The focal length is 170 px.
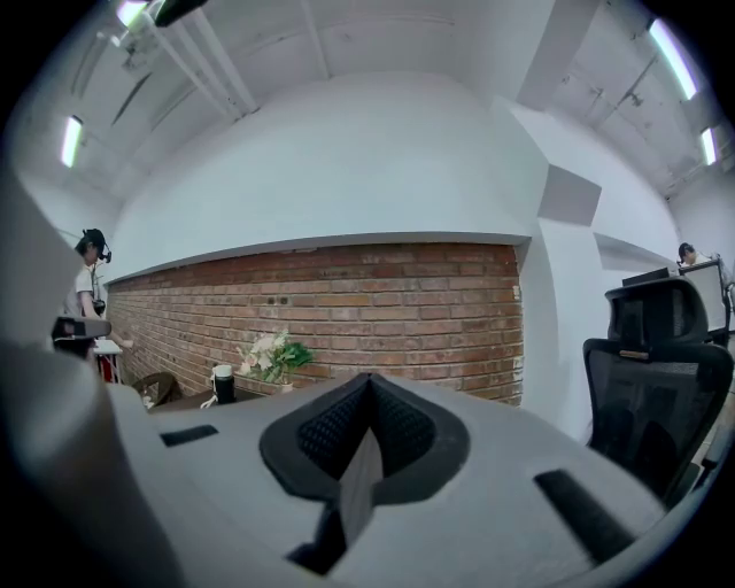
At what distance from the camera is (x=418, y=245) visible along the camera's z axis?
71.5 cm

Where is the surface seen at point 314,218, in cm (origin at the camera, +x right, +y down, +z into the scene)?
(-21.3, -27.2, 63.8)

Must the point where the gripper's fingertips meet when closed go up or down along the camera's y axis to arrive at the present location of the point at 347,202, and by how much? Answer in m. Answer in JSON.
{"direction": "up", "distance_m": 0.385}

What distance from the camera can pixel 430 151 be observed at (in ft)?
2.096

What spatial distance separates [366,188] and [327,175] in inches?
7.97

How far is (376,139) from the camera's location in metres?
0.684

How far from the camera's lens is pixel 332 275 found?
2.411 feet

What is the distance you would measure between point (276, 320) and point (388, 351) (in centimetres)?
51.6

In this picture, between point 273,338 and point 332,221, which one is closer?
point 273,338

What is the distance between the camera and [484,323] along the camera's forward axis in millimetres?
627

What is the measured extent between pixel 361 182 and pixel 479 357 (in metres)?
0.867

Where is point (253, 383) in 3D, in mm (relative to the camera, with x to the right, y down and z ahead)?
(-555, 462, 681)

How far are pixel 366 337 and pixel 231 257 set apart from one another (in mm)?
861

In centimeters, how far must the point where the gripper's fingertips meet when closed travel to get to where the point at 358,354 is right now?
59.7

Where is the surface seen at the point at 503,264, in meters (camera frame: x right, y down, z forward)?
(0.609, -0.103, 0.656)

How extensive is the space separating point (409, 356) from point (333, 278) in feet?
1.470

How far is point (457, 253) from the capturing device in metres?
0.690

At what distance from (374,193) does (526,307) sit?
0.794m

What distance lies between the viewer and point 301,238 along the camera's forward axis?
2.071ft

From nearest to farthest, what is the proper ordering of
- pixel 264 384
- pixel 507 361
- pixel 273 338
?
1. pixel 273 338
2. pixel 507 361
3. pixel 264 384

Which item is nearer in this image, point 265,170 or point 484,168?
point 484,168

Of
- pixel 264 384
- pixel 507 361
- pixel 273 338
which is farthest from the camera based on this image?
pixel 264 384

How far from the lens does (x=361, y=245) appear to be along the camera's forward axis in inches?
29.27

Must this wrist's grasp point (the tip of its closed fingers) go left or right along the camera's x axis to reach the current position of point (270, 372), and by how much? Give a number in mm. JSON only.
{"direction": "left", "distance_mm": 314}

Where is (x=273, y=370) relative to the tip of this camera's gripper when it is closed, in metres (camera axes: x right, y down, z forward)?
(-0.303, 0.220, 0.389)

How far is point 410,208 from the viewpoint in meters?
0.600

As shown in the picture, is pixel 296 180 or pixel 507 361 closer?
pixel 507 361
